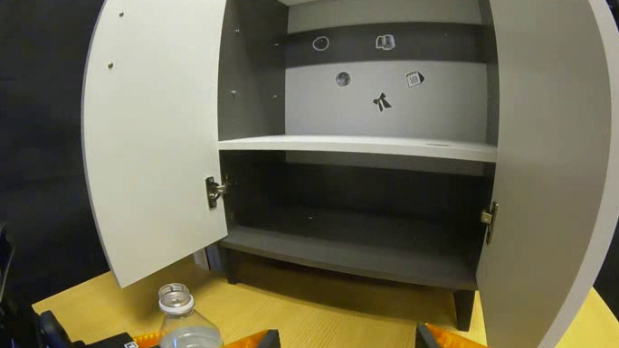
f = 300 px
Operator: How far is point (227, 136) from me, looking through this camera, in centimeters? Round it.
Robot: Approximately 55 centimeters.
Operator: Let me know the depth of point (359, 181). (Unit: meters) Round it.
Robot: Approximately 0.68 meters.
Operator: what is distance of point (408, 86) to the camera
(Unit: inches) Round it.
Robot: Approximately 23 inches.
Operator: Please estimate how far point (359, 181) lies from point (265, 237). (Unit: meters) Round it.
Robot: Approximately 0.27 meters.
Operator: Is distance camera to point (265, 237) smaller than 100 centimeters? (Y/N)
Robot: Y.
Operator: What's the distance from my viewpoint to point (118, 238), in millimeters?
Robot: Approximately 349 millimeters.
